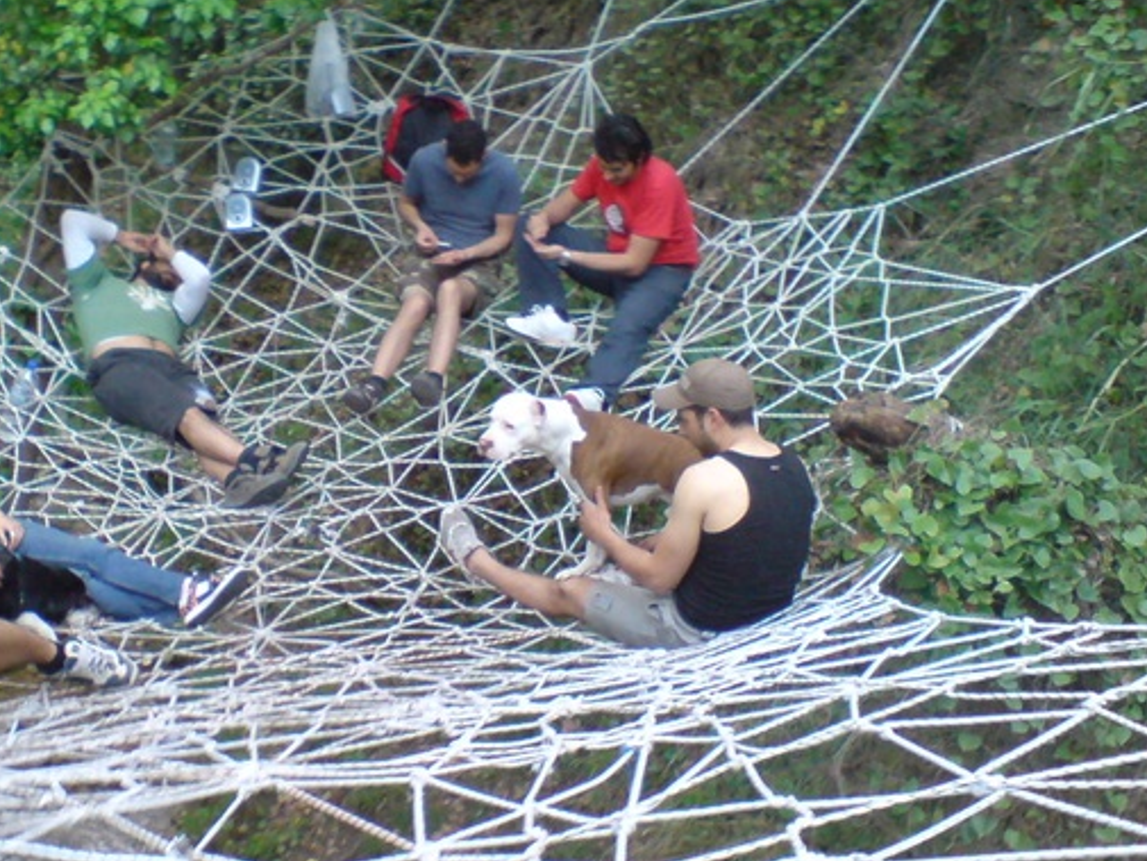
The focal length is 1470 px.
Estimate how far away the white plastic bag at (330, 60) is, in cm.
502.3
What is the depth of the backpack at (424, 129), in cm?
474.6
